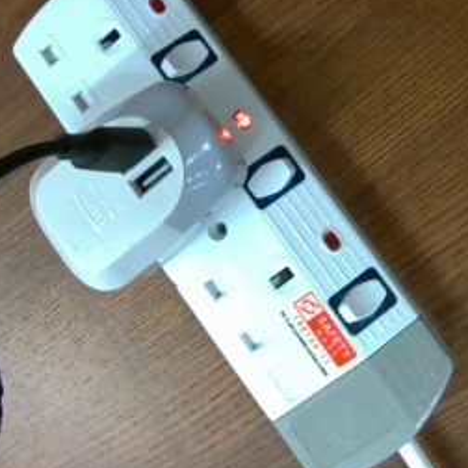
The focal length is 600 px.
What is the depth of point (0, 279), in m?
0.27
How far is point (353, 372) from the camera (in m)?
0.21
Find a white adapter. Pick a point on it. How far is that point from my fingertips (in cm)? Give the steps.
Where the fingertips would meet: pixel (290, 392), depth ≈ 9.5 cm
White adapter: pixel (225, 210), depth ≈ 21.6 cm
Ahead = object depth - fingertip depth = 21.6 - 9.5 = 12.1 cm
Right of the fingertips ≈ -2.3 cm
Down from the fingertips ≈ -2.1 cm
Total distance = √(ahead² + right² + down²) = √(12.1² + (-2.3)² + (-2.1)²) = 12.5 cm
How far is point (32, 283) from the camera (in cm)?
26.1
